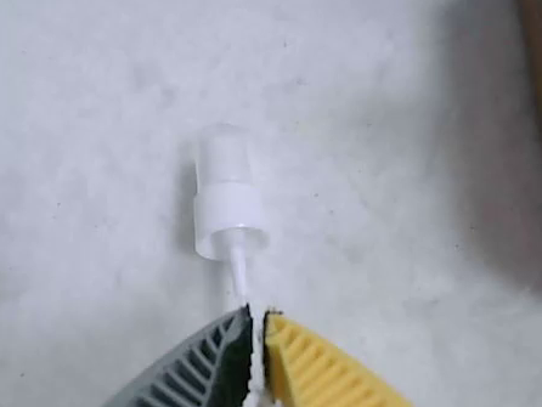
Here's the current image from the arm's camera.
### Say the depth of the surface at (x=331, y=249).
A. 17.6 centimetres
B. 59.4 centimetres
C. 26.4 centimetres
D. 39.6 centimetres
A

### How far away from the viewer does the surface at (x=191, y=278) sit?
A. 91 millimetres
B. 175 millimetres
B

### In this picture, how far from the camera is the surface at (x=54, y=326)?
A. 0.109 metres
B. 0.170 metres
B

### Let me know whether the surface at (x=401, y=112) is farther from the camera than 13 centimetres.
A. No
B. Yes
B

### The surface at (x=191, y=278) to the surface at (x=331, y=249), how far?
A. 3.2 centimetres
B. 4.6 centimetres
B

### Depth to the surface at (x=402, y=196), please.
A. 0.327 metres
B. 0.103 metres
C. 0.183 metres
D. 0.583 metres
C

